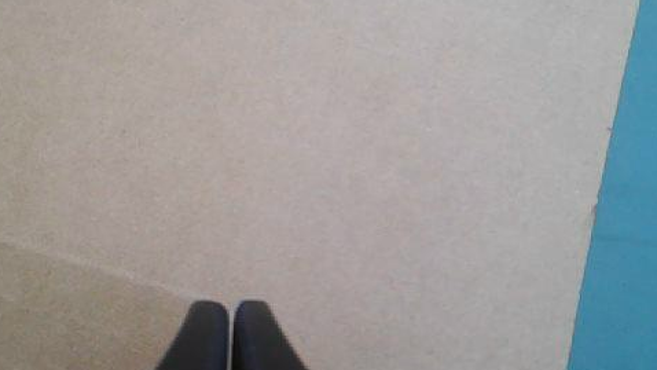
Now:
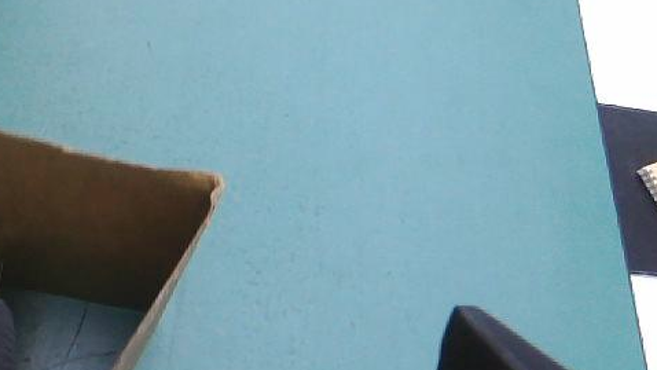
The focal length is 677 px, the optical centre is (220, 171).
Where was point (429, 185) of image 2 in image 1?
out of view
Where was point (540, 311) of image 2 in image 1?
out of view
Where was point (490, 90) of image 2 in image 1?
out of view
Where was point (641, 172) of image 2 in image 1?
out of view
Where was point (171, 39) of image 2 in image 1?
out of view
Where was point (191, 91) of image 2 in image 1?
out of view
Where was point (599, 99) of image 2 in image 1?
out of view
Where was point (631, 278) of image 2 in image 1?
out of view
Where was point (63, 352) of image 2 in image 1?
out of view
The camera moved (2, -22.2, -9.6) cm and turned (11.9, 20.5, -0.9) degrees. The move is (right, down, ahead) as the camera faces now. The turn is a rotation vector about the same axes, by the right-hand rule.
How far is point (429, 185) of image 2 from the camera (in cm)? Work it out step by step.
In image 1: out of view, so can't triangulate
Depth ~ 48.2 cm
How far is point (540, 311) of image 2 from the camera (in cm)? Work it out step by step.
In image 1: out of view, so can't triangulate
Depth ~ 46.2 cm
